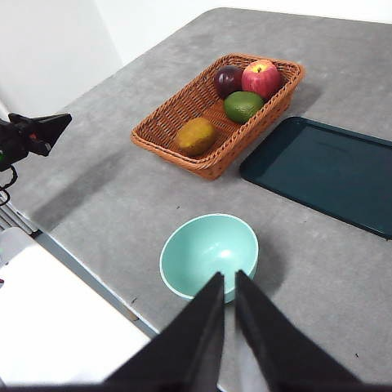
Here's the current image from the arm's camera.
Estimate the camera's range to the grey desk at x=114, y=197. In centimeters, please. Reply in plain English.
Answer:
The depth of the grey desk at x=114, y=197 is 63.6 cm.
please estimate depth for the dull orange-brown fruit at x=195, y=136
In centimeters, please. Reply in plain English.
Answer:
Relative to the camera, the dull orange-brown fruit at x=195, y=136 sits at a depth of 60.1 cm.
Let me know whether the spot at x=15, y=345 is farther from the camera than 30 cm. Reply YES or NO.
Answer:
YES
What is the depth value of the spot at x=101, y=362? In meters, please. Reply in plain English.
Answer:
The camera is separated from the spot at x=101, y=362 by 0.445 m.
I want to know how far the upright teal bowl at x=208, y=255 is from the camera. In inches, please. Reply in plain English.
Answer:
The distance between the lens and the upright teal bowl at x=208, y=255 is 19.1 in.
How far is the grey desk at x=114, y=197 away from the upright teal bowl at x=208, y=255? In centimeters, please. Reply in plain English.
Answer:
The real-world distance between the grey desk at x=114, y=197 and the upright teal bowl at x=208, y=255 is approximately 22.9 cm.
